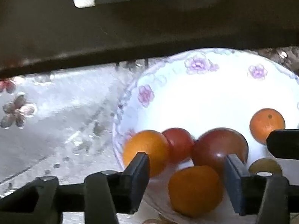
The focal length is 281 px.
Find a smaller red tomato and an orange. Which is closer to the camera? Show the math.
Smaller red tomato: at (179, 144), depth: about 19.8 cm
Orange: at (195, 190), depth: about 16.2 cm
Depths: 16.2 < 19.8
Answer: orange
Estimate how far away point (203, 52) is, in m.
0.270
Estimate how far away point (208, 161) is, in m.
0.183
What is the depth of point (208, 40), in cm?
31.3
